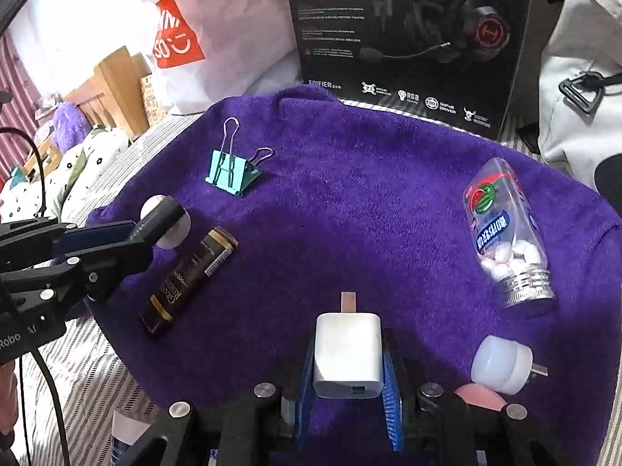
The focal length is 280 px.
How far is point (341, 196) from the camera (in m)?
0.174
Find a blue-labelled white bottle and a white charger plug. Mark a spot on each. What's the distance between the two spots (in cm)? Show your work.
Blue-labelled white bottle: pixel (503, 225), depth ≈ 11.8 cm
White charger plug: pixel (348, 341), depth ≈ 10.3 cm
Difference across the image ≈ 8.7 cm
Depth difference = 11.8 - 10.3 = 1.5 cm
Straight-line distance = √(difference across the image² + depth difference²) = √(8.7² + 1.5²) = 8.8 cm
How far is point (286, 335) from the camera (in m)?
0.132
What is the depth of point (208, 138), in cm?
20.7
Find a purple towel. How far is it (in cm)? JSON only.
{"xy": [355, 205], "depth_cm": 17.0}
